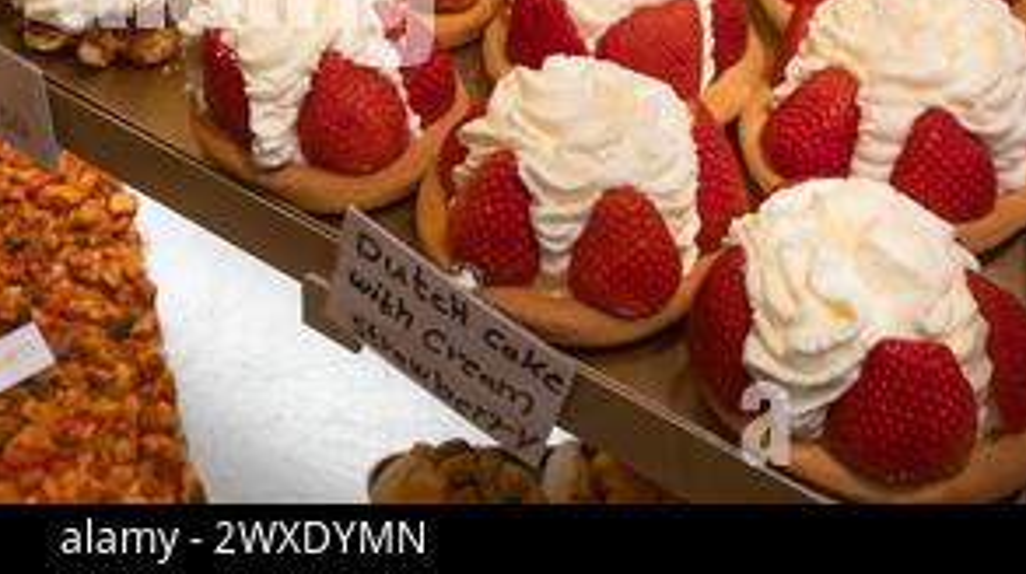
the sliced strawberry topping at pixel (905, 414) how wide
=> 3.7 centimetres
